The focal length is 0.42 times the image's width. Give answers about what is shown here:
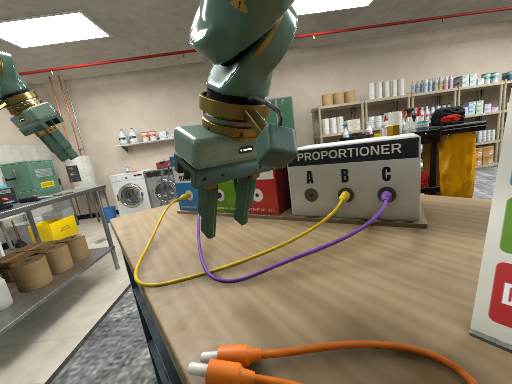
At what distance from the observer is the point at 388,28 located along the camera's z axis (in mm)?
3993

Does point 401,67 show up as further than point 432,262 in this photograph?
Yes

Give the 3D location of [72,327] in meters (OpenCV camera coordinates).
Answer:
(-1.248, 0.921, 1.557)

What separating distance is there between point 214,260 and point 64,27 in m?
3.791

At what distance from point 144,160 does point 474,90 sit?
6719mm

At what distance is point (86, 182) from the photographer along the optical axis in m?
4.282

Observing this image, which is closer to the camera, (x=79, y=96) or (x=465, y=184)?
(x=465, y=184)

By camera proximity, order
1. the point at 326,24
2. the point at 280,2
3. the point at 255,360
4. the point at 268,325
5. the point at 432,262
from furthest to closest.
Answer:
the point at 326,24
the point at 432,262
the point at 268,325
the point at 255,360
the point at 280,2

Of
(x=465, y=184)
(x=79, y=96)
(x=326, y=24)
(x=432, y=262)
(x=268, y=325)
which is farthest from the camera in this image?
(x=79, y=96)

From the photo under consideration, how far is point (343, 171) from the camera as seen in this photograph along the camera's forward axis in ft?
1.455

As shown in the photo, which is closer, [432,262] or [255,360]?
[255,360]

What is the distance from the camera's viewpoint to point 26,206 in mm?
1435

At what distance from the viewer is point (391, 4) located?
321.9cm

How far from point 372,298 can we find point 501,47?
6919 mm

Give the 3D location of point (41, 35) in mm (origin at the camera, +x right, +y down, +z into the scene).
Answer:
(-2617, -1909, 2793)

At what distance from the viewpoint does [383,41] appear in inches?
171.68

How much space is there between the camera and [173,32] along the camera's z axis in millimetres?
3166

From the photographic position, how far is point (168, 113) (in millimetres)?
4482

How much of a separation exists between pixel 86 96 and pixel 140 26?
2.302 metres

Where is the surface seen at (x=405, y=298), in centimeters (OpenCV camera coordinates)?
(15.8, 11.3, 24.2)

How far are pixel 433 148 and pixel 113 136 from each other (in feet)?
16.679

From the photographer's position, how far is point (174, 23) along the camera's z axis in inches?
116.33

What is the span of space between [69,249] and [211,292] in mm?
2347
